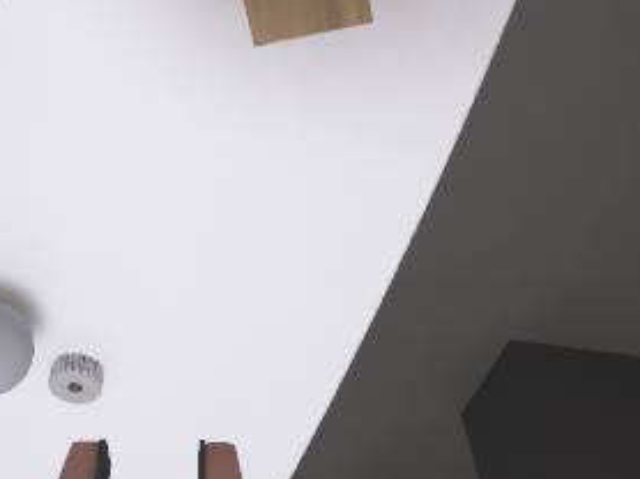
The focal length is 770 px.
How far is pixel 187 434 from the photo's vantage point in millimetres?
385

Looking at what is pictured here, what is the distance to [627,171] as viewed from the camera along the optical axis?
127.5 centimetres

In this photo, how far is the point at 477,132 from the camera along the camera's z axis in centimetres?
119.0

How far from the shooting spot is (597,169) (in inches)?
49.76

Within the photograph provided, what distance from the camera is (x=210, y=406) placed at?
373 mm

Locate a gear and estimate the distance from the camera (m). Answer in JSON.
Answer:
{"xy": [77, 378], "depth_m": 0.336}
